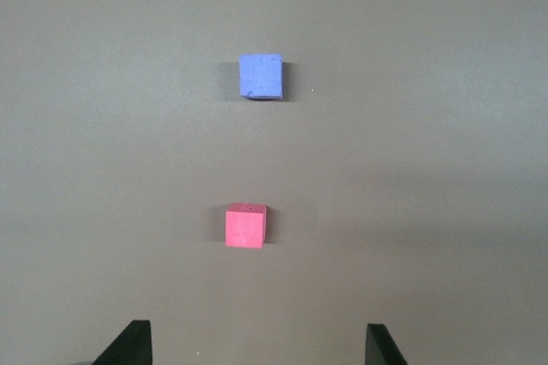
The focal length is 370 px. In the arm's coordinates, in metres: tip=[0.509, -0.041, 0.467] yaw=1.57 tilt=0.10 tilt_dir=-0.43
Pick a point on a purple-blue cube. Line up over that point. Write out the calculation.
Purple-blue cube: pixel (261, 82)
Spot straight below the gripper: (287, 193)
Offset right in the image ~ -0.032 m
Offset up in the image ~ 0.175 m
Image right, in the arm's axes = (cos(yaw), sin(yaw)) = (cos(1.57), sin(1.57)) = (0.001, 1.000)
Image up, in the arm's axes = (-sin(yaw), cos(yaw)) = (-1.000, 0.001)
Move = offset right * image right + offset up * image up = -0.032 * (0.001, 1.000) + 0.175 * (-1.000, 0.001) = (-0.175, -0.032) m
New position = tip + move = (0.509, -0.041) + (-0.175, -0.032) = (0.334, -0.073) m
Distance to move = sqrt((-0.175)**2 + (-0.032)**2) = 0.178 m
Already lined up (within 0.02 m)? 0.178 >= 0.02, so no
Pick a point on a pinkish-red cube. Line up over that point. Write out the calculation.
Pinkish-red cube: pixel (244, 218)
Spot straight below the gripper: (287, 193)
Offset right in the image ~ -0.066 m
Offset up in the image ~ -0.031 m
Image right, in the arm's axes = (cos(yaw), sin(yaw)) = (cos(1.57), sin(1.57)) = (0.001, 1.000)
Image up, in the arm's axes = (-sin(yaw), cos(yaw)) = (-1.000, 0.001)
Move = offset right * image right + offset up * image up = -0.066 * (0.001, 1.000) + (-0.031) * (-1.000, 0.001) = (0.031, -0.066) m
New position = tip + move = (0.509, -0.041) + (0.031, -0.066) = (0.540, -0.107) m
Distance to move = sqrt(0.031**2 + (-0.066)**2) = 0.073 m
Already lined up (within 0.02 m)? 0.073 >= 0.02, so no
